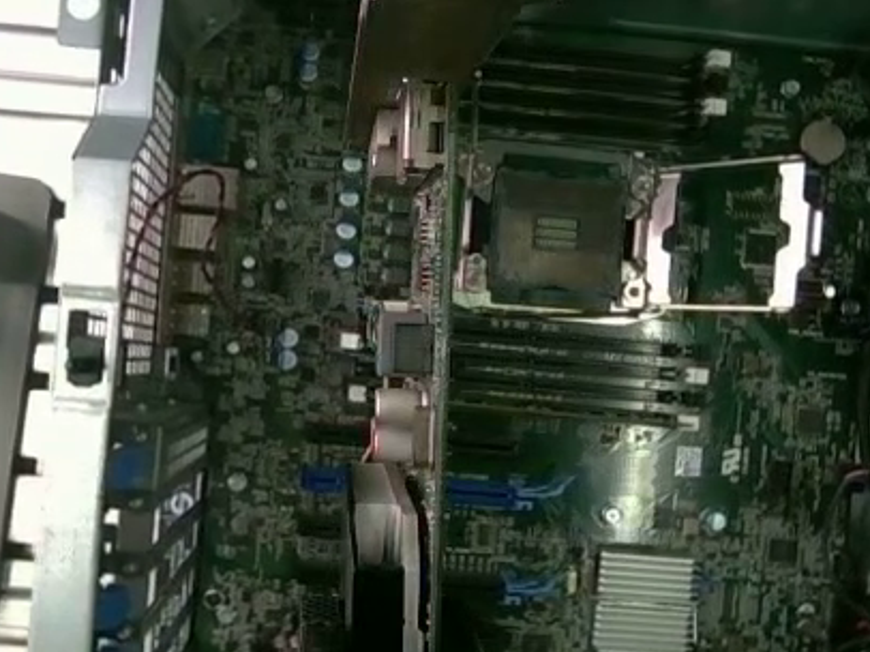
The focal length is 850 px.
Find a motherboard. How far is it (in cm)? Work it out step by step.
Location: (628, 457)
Edge pixels: (188, 354), (852, 393)
Size in pixels = √((852 − 188)² + (393 − 354)²) = 665 px
True size ≈ 29.2 cm
Depth = focal length × true size / size in pixels = 850 × 29.2 / 665 = 37.3 cm
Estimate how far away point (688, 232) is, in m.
0.370
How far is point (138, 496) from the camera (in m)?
0.259
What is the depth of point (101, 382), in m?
0.220
